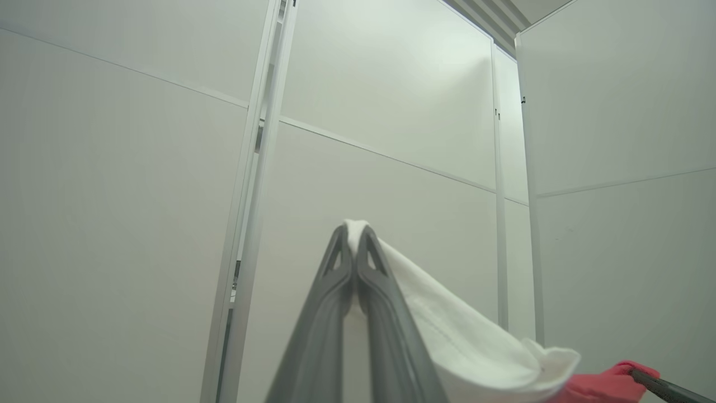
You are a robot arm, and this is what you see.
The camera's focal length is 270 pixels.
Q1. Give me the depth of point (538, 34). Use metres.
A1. Approximately 1.065 metres.

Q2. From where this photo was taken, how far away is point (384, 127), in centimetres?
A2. The camera is 90.5 centimetres from point (384, 127).

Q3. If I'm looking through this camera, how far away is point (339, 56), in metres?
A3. The camera is 0.847 metres from point (339, 56).

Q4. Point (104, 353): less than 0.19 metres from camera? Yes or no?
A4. no

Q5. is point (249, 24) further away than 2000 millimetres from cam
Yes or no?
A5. no

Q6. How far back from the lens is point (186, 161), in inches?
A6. Roughly 23.7 inches.

